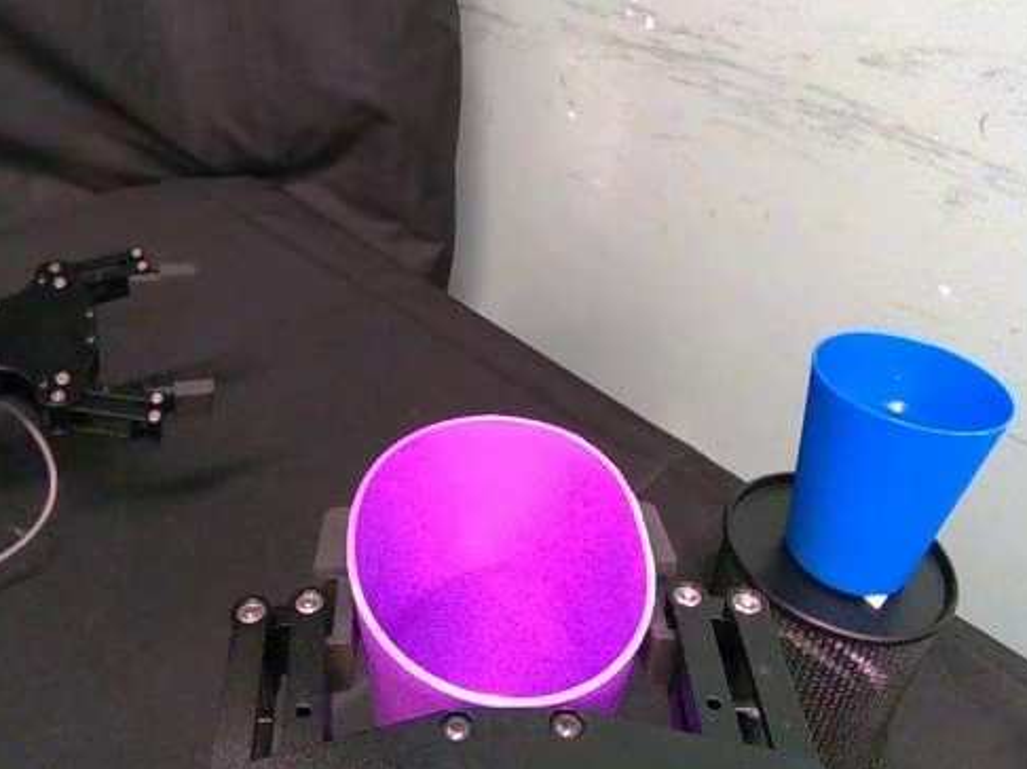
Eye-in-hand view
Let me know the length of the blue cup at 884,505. Around 0.095 m, longest side.
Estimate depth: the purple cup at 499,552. Estimated at 0.173 m.
